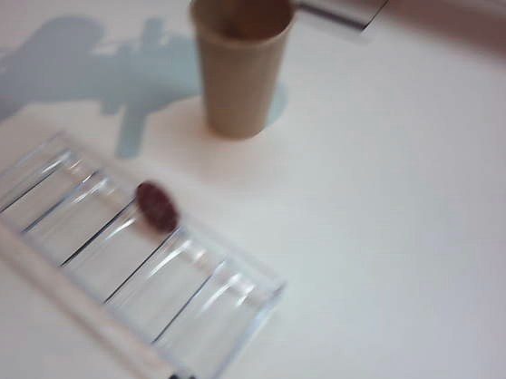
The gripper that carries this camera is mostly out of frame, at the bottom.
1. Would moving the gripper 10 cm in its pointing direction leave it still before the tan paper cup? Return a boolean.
true
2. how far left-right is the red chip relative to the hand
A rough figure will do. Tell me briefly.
3 cm left, more or less.
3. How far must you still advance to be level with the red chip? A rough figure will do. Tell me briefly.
16 cm more.
